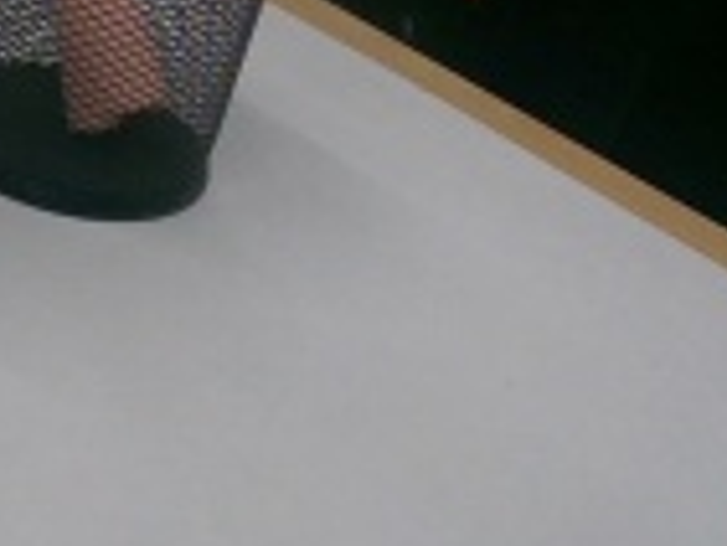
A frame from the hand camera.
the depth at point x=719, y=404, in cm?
Close to 34.0 cm.
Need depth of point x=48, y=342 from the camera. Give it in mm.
251 mm or so.
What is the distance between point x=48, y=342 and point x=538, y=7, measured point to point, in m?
Estimated: 1.683 m.
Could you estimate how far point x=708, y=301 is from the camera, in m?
I'd estimate 0.402 m.
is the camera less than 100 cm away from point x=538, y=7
nope
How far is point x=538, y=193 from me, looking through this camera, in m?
Somewhere near 0.429 m.
